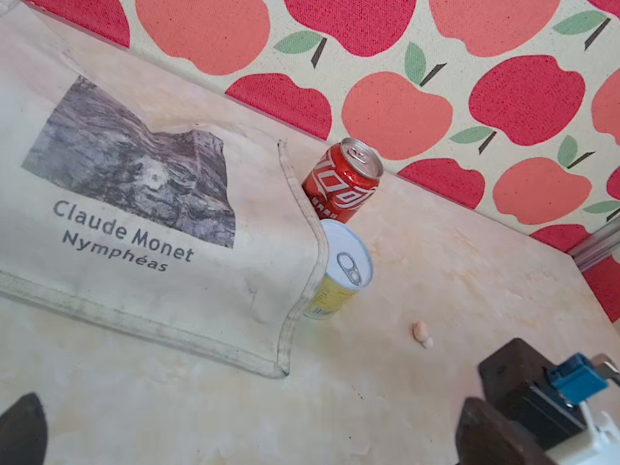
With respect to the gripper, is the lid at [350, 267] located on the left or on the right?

right

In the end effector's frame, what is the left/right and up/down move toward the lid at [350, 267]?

right: 10 cm; down: 18 cm

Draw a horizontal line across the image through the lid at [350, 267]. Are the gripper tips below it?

yes

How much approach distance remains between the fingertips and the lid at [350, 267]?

27 cm

